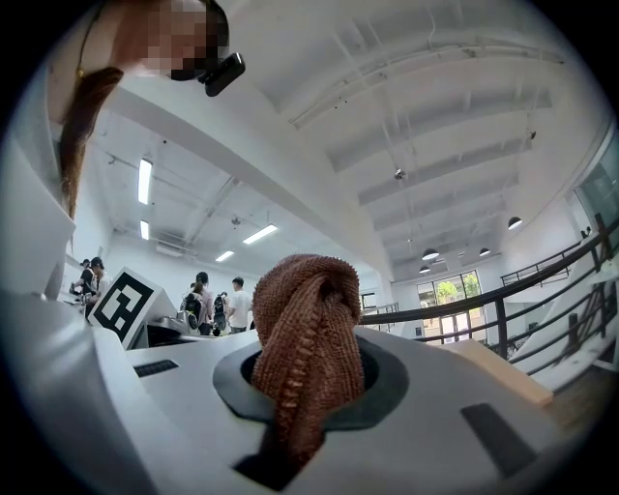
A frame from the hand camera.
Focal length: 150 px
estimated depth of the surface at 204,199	3.09 m
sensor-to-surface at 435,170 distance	2.69 m
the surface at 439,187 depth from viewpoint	3.11 m
